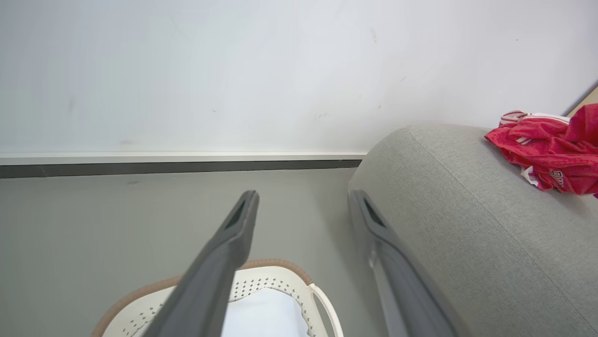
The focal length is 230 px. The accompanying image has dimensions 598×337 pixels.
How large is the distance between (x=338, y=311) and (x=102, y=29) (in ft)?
2.321

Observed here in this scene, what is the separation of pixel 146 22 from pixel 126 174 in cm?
37.4

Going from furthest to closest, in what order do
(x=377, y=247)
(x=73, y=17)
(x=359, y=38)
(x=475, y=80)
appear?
(x=475, y=80)
(x=359, y=38)
(x=73, y=17)
(x=377, y=247)

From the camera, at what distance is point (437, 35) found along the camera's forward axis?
1.943 ft

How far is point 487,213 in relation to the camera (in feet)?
1.124

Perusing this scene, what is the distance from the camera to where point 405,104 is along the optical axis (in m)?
0.738

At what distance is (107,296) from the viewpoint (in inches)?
15.52

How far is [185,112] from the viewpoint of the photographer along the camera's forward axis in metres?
0.528

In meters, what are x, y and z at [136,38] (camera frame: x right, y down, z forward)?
(-0.297, -0.256, 0.401)

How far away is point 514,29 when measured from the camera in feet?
2.127

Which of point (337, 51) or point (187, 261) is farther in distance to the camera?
point (337, 51)

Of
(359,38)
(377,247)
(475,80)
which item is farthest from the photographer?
(475,80)

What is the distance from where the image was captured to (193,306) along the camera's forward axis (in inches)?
2.29

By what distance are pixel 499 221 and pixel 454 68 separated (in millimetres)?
577

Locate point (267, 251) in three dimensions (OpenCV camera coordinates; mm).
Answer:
(-76, 175, 547)

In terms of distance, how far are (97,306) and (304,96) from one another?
617 mm

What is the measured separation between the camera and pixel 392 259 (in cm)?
7.2

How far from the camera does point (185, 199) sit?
1.914 ft

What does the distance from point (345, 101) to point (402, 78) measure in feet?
0.594

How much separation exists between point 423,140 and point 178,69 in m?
0.519

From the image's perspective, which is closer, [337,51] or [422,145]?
[422,145]

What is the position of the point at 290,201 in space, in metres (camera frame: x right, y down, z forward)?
(-0.026, 0.069, 0.679)

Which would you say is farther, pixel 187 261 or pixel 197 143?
pixel 197 143
